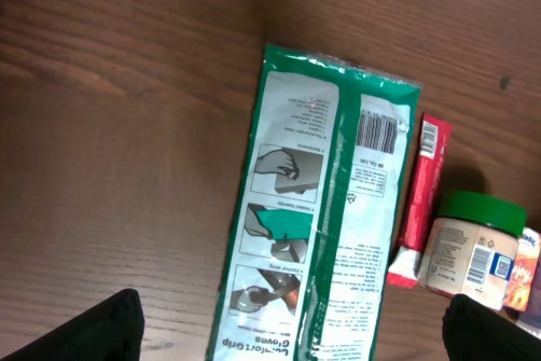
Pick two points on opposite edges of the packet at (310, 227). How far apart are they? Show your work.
Actual size ≈ 13.1 cm
Endpoints: (236, 213), (390, 242)
Size in the image = √((390 − 236)² + (242 − 213)²) = 157 px
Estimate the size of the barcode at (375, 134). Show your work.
Actual size ≈ 3.0 cm
Endpoints: (372, 149), (381, 114)
Size in the image = √((381 − 372)² + (149 − 114)²) = 36 px
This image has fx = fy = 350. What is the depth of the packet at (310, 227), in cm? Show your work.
Depth = focal length × actual size ÷ size in the image = 350 × 13.1 ÷ 157 = 29.2 cm
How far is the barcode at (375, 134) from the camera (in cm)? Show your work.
Depth = focal length × actual size ÷ size in the image = 350 × 3.0 ÷ 36 = 29.2 cm
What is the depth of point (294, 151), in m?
0.273
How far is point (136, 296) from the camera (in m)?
0.093
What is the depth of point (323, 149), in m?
0.279
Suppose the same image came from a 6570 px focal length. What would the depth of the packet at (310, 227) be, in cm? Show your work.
Depth = focal length × actual size ÷ size in the image = 6570 × 13.1 ÷ 157 = 548.2 cm
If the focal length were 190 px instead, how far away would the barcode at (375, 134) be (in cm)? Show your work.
Depth = focal length × actual size ÷ size in the image = 190 × 3.0 ÷ 36 = 15.8 cm
